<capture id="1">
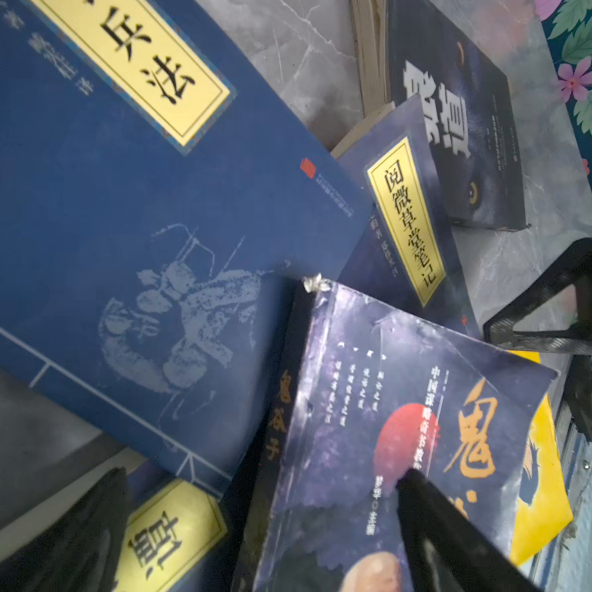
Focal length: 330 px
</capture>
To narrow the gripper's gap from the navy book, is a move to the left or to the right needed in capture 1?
Left
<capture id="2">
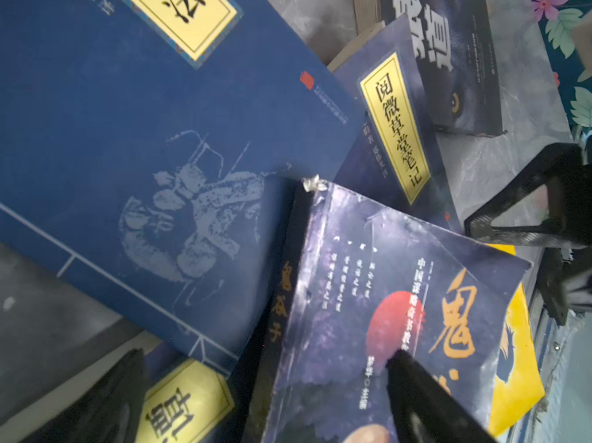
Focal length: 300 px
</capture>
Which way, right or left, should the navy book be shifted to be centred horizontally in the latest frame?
Right
